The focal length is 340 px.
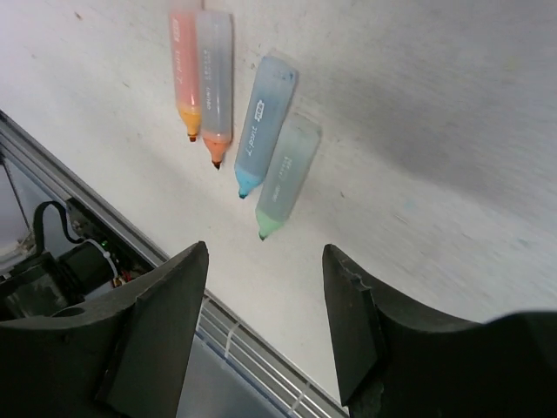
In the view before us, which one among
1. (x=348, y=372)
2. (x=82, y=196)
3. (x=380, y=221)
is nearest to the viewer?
(x=348, y=372)

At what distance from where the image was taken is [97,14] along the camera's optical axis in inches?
10.55

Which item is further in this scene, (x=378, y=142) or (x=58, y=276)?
(x=58, y=276)

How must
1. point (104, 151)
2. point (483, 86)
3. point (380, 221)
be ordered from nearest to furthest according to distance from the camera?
point (483, 86) → point (380, 221) → point (104, 151)

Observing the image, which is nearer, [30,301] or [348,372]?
[348,372]

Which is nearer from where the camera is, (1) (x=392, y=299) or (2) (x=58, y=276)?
(1) (x=392, y=299)

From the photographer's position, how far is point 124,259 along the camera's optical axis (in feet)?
1.473

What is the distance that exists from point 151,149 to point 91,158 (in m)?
0.127

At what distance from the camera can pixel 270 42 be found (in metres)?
0.192

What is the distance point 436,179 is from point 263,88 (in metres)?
0.106

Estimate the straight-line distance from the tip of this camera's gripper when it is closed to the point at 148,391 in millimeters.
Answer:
75

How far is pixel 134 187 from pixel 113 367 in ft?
1.062

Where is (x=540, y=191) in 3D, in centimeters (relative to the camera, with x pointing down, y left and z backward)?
(-1.0, -11.5, -14.9)

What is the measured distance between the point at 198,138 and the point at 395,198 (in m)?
0.155

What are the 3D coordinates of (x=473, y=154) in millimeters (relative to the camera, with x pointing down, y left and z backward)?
(-28, -91, -157)

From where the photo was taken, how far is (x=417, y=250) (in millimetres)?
198

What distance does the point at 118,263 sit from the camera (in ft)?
1.499

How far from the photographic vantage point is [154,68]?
25.8 centimetres

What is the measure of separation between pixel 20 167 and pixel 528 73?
2.235ft

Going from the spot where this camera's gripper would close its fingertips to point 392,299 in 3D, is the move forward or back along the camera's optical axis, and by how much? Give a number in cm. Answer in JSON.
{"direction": "back", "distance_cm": 6.2}

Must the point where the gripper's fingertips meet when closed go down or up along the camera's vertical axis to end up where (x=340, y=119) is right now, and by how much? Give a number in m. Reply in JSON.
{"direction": "up", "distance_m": 0.069}

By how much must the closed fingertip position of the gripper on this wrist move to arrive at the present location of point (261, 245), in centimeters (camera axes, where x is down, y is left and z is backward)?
(0.9, 0.8, -13.1)

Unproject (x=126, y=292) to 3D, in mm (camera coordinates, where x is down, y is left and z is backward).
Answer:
(21, 41, -92)

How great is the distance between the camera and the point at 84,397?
0.062 meters

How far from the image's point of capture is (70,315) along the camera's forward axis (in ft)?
0.239

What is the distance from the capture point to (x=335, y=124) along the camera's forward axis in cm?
19.2

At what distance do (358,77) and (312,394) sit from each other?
1.032ft
